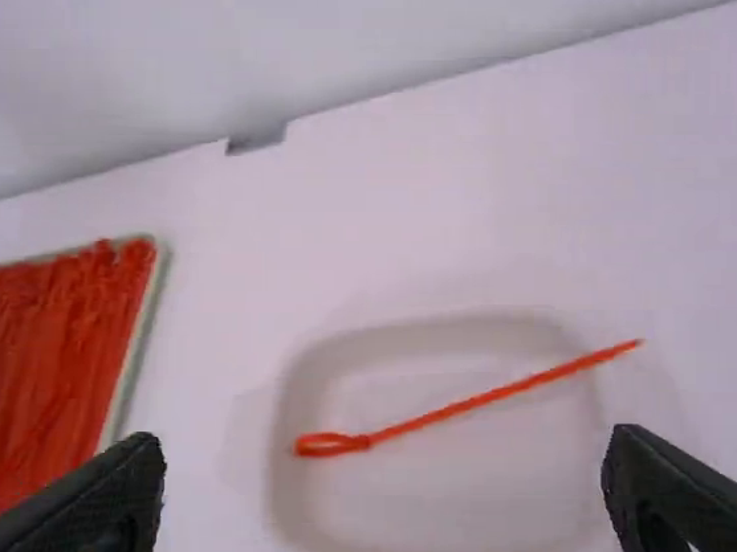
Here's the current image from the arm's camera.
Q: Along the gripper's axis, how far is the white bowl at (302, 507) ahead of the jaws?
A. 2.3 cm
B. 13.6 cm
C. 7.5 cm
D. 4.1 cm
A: B
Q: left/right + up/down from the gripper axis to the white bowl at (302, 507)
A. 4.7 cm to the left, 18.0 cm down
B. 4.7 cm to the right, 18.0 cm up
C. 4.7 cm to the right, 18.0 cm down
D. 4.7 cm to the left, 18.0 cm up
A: A
